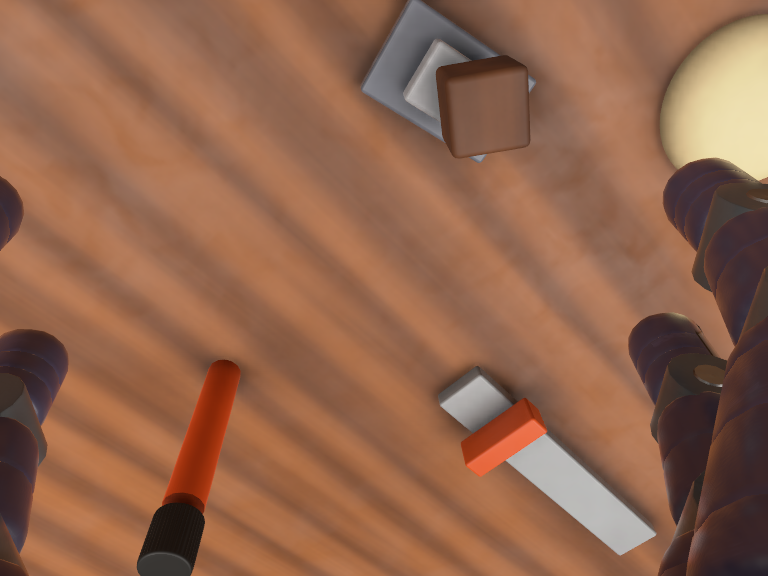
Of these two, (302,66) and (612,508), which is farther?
(612,508)

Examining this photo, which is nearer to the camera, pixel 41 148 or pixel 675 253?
pixel 41 148

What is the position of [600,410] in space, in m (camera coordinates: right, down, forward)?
(0.149, 0.084, 0.400)

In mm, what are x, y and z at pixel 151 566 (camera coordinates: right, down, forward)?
(-98, 118, 246)

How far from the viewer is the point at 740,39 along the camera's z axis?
0.900 feet

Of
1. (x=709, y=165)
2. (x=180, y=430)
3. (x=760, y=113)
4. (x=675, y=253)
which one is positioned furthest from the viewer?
(x=180, y=430)

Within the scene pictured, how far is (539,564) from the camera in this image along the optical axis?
18.81 inches

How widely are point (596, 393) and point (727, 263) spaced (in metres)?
0.310

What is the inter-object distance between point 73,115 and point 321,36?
0.129 metres

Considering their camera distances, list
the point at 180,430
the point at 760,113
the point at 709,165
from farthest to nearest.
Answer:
the point at 180,430, the point at 760,113, the point at 709,165

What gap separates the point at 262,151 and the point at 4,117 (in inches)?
4.95

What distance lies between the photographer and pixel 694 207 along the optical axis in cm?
12.9

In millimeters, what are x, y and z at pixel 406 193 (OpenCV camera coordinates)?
(12, -51, 317)

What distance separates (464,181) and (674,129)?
0.109 meters

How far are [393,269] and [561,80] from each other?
0.134 metres

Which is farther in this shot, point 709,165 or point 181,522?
point 181,522

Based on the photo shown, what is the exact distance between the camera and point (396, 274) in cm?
34.1

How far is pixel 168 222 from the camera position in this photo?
0.318 metres

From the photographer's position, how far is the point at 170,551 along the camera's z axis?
0.799 feet

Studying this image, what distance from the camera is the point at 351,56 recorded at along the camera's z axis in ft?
0.925

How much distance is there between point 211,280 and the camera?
1.104ft

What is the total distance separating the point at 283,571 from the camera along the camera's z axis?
0.465m

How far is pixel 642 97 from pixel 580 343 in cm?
15.2
